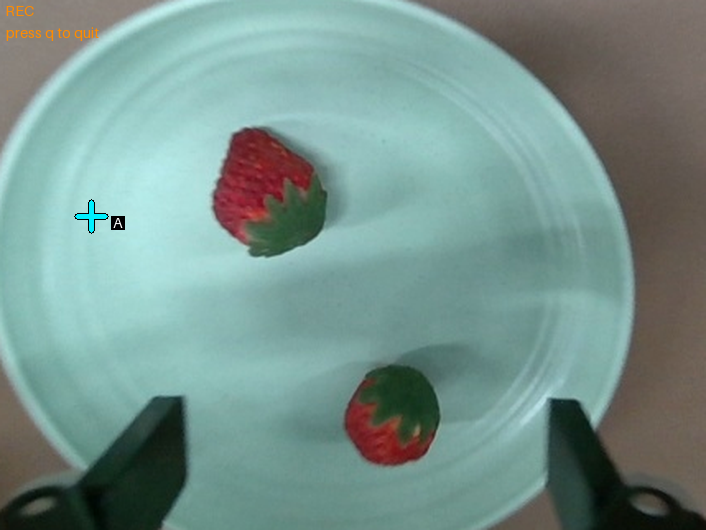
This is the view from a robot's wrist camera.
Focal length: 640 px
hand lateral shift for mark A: left by 9.2 cm
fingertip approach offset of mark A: 4.4 cm
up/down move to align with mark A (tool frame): up by 4.5 cm
